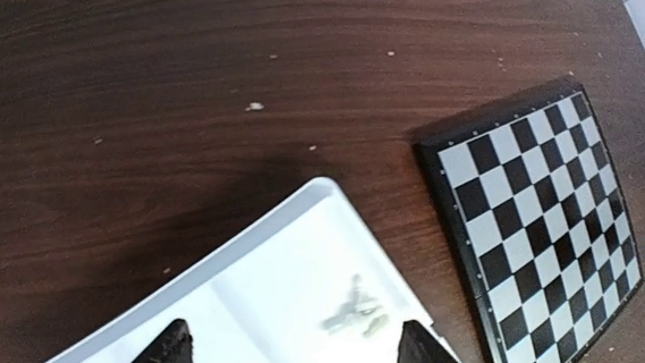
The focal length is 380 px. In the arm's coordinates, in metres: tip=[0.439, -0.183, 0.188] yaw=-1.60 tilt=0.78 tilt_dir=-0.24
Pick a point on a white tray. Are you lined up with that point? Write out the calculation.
White tray: pixel (255, 302)
Going straight down, the gripper lands at: (246, 296)
Error right in the image: about 0.007 m
Error up in the image: about -0.004 m
Image right, in the arm's axes = (cos(yaw), sin(yaw)) = (cos(-1.60), sin(-1.60)) = (-0.029, -1.000)
Image up, in the arm's axes = (-sin(yaw), cos(yaw)) = (1.000, -0.029)
Move = error right * image right + error up * image up = 0.007 * (-0.029, -1.000) + (-0.004) * (1.000, -0.029) = (-0.004, -0.007) m
Goal = tip + move = (0.439, -0.183) + (-0.004, -0.007) = (0.435, -0.190) m
Length of the move = sqrt((-0.004)^2 + (-0.007)^2) = 0.008 m
Lined up (within 0.02 m)? 0.008 < 0.02, so yes
